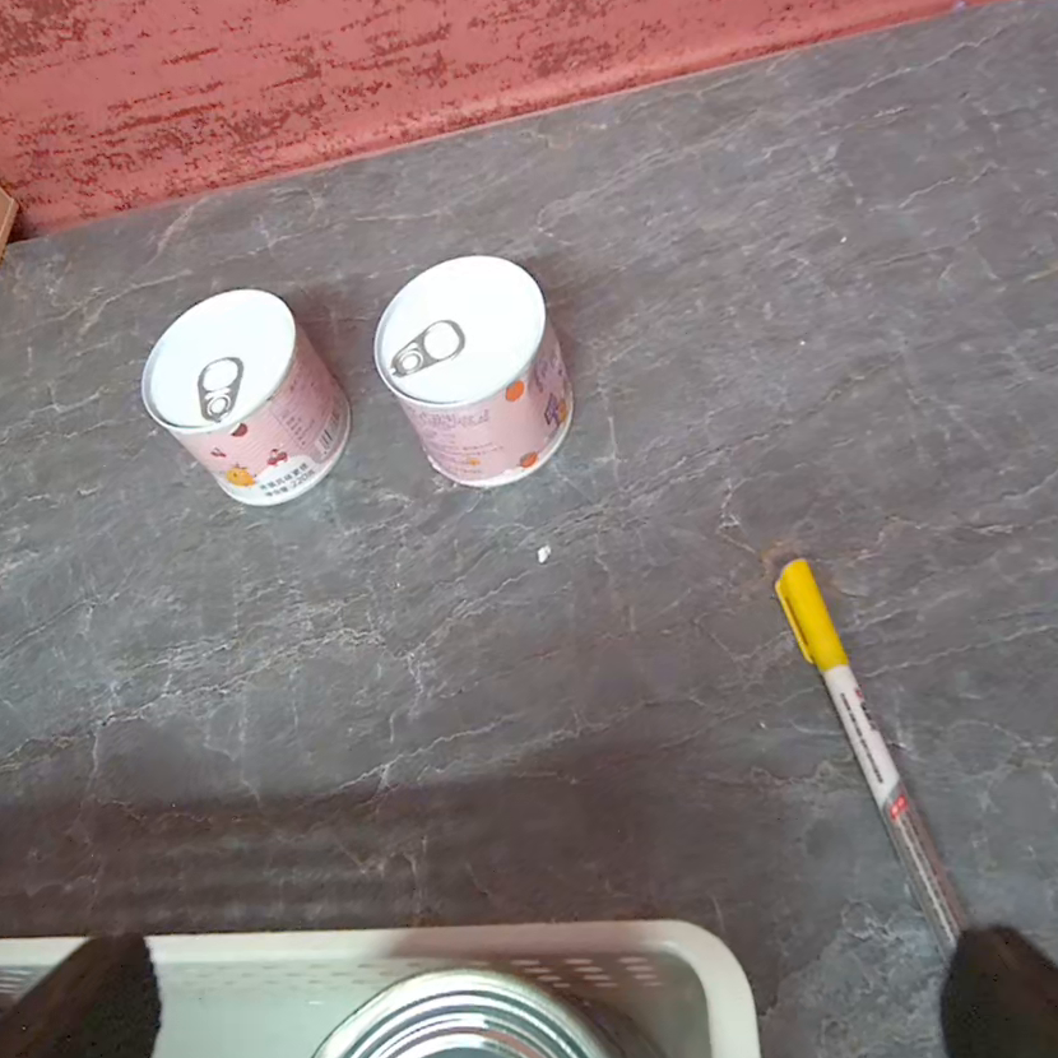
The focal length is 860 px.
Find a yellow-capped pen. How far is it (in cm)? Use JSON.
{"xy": [801, 598], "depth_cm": 32.7}
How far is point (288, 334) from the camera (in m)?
0.386
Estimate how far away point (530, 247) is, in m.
0.466
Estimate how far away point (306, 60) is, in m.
0.524
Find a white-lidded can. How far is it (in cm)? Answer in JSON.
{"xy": [240, 386], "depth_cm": 38.0}
